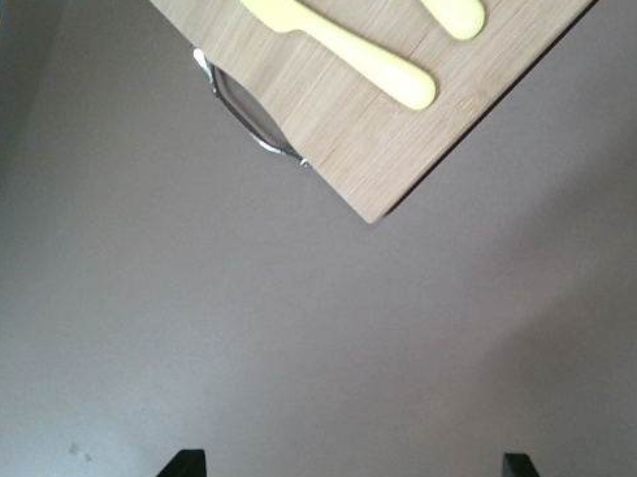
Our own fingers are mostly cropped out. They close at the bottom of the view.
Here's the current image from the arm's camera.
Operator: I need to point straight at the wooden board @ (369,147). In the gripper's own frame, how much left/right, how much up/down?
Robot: It's 2 mm left and 127 mm up in the gripper's frame.
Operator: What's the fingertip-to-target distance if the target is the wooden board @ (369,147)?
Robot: Close to 222 mm.
